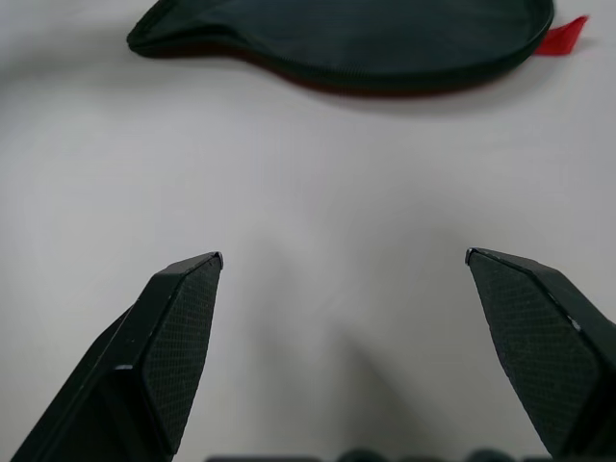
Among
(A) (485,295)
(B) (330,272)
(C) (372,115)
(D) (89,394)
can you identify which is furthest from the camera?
(C) (372,115)

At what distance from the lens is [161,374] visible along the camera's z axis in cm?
6.4

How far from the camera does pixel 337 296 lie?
0.461 ft

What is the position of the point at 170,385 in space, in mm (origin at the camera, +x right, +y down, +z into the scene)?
(-24, 28, 68)

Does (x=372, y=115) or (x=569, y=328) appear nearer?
(x=569, y=328)

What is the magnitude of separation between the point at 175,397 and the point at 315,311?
0.074 meters

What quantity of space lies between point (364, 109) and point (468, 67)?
5.7 cm

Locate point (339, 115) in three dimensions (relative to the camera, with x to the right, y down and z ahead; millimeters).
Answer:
(20, -62, 204)

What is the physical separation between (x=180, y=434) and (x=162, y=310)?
0.081ft

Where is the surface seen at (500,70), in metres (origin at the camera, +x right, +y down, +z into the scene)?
(0.106, -0.085, 0.200)

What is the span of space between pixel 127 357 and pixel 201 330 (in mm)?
27

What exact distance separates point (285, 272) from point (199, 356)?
67 mm

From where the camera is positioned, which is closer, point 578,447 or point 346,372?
point 578,447

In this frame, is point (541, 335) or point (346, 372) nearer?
point (541, 335)

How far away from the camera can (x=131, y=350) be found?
0.060 m

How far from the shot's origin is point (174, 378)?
6.9 cm

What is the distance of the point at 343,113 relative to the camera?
0.205 m

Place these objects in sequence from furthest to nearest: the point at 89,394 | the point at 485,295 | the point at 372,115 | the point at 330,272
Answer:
the point at 372,115 > the point at 330,272 > the point at 485,295 > the point at 89,394

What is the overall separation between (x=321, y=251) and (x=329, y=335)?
0.034 metres

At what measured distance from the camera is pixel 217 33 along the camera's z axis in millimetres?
234

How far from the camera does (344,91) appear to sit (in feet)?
0.702

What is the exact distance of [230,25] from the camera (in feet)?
0.765

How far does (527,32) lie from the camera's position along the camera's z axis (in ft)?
0.672
